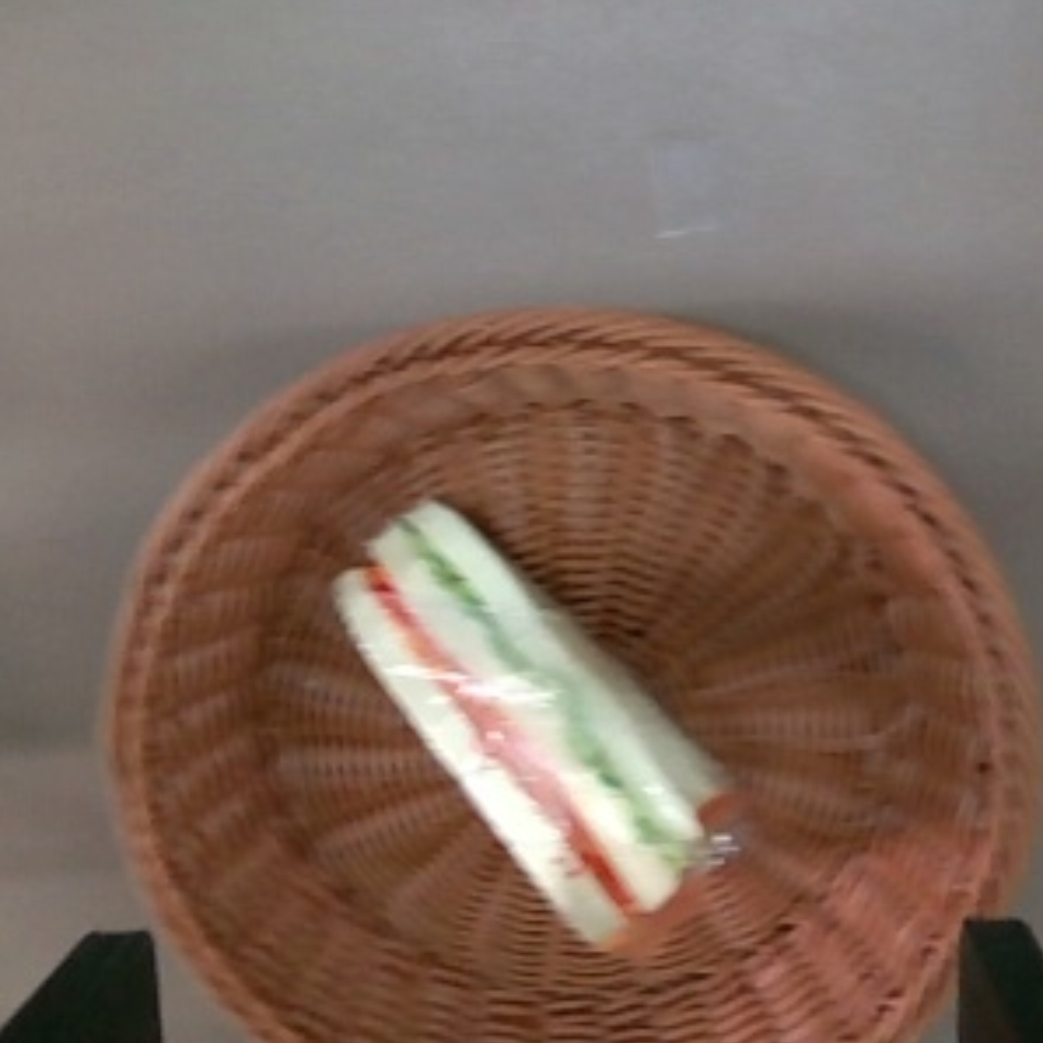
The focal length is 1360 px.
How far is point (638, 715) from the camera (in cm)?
39.9
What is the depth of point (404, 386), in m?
0.410
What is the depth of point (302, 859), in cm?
48.9
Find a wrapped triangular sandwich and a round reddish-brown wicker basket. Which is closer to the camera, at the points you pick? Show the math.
Wrapped triangular sandwich: at (530, 726), depth ≈ 39.1 cm
Round reddish-brown wicker basket: at (257, 883), depth ≈ 47.4 cm
Comparison: 39.1 < 47.4
Closer to the camera: wrapped triangular sandwich
